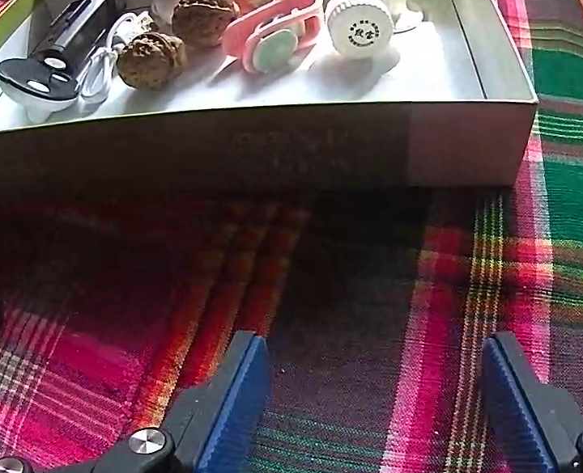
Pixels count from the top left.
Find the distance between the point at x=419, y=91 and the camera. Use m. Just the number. 0.186
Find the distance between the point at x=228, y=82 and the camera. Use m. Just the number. 0.204
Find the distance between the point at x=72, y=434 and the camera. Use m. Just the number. 0.124
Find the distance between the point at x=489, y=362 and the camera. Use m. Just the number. 0.106
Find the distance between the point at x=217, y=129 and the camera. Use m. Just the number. 0.143
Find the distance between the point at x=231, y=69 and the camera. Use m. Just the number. 0.209
